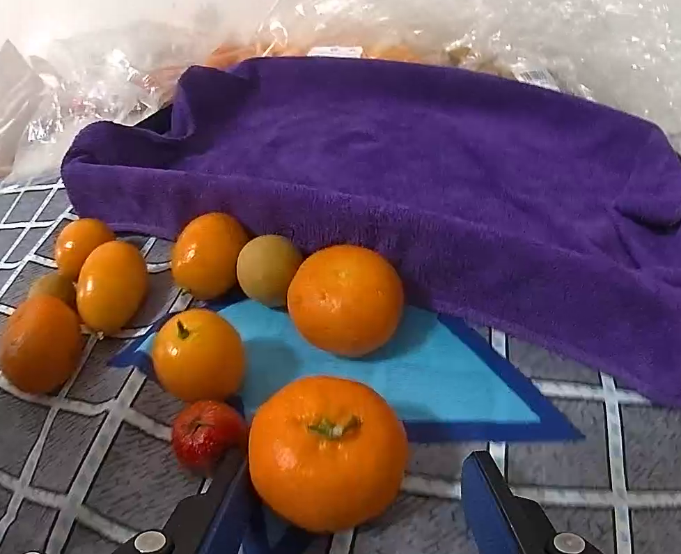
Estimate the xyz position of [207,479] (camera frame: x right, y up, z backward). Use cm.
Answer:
(-4.2, -6.1, -11.7)

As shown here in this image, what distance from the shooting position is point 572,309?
0.131 m

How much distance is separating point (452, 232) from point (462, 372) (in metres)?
0.048

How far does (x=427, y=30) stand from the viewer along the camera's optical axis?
0.355 meters

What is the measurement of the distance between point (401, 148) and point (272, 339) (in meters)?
0.152

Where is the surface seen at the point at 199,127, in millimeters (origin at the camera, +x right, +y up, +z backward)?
(-96, 105, -273)

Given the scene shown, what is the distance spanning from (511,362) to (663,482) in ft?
0.234

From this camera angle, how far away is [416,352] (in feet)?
0.484

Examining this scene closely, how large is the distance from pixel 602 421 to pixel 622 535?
0.041 m

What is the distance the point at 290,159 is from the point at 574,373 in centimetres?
18.9

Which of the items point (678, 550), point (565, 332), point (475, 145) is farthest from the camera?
point (475, 145)

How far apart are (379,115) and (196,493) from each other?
26.7cm

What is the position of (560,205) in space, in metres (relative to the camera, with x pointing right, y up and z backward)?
(0.113, 0.041, -0.201)

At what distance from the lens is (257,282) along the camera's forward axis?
0.157 m

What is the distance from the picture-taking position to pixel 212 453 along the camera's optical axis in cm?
11.0

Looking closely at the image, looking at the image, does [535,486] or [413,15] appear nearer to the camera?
[535,486]

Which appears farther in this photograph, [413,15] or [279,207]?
[413,15]

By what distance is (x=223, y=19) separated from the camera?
44.6 centimetres

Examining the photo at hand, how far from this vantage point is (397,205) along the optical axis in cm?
14.9

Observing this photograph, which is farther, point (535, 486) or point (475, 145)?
point (475, 145)

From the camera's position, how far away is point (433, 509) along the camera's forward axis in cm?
10.5

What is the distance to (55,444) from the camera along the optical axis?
124 millimetres

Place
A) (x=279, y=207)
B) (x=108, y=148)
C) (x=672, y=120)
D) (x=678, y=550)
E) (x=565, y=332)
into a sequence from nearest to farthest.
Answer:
(x=678, y=550) < (x=565, y=332) < (x=279, y=207) < (x=108, y=148) < (x=672, y=120)
